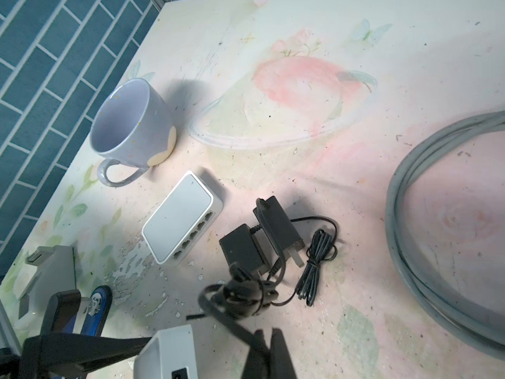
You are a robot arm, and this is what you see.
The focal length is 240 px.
farther from camera: the barrel-plug lead or the tabletop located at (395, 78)?
Answer: The tabletop.
What's the distance between the loose switch located at (182, 218) and the tabletop?
Answer: 0.292 meters.
So how long's the loose switch?
Answer: 0.107 meters.
